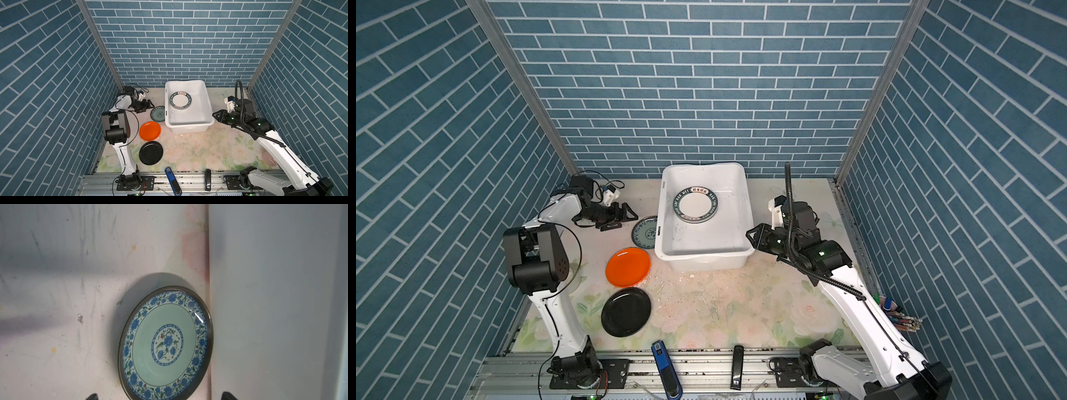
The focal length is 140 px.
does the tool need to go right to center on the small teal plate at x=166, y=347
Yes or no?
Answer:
Yes.
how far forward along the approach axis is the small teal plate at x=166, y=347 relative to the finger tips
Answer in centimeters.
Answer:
9.7
